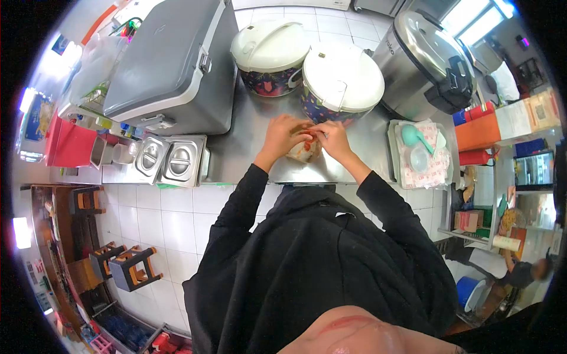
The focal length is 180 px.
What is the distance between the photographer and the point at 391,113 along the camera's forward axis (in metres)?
0.646

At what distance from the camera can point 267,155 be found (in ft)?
1.438

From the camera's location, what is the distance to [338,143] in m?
0.436

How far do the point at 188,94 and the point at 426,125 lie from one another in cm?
92.8

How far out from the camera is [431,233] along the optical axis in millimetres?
1506

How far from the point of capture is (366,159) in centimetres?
65.5

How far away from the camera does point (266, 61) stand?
1.531 ft

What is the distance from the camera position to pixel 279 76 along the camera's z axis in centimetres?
49.1

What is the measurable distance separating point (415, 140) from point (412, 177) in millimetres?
158

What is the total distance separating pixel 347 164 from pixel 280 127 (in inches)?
7.45

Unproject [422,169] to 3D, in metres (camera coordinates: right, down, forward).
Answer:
(0.544, -0.052, 0.606)

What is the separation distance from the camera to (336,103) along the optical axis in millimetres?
431

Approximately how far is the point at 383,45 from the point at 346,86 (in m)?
0.314

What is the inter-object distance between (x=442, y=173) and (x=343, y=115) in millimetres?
597

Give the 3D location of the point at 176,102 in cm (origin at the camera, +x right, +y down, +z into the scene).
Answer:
(-23.9, -16.8, 29.8)

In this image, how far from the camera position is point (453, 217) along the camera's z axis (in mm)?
1299

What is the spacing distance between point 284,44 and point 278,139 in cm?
34.2

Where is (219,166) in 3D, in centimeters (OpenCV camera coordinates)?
(-28.0, -6.1, 68.0)
